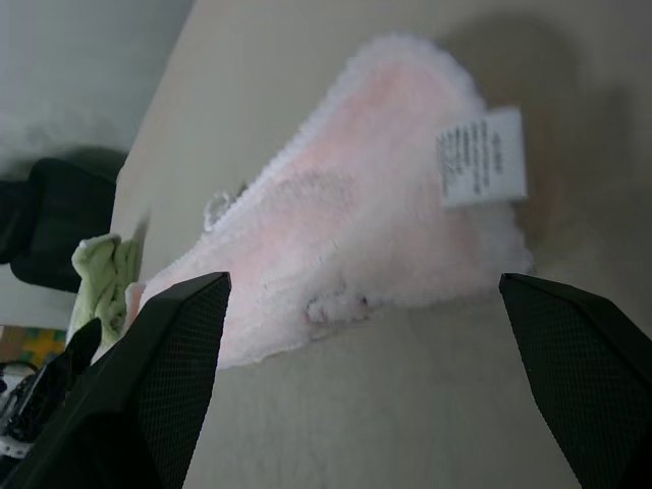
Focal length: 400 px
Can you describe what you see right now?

A fluffy pale pink cloth lies crumpled on a plain beige surface between two dark gripper fingers, with a light green cloth and some black objects off to the left.

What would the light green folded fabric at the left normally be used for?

Wiping or drying things

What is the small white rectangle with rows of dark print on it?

It is a tag sewn onto the edge of the fluffy cloth.

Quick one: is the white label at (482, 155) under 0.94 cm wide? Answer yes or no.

no

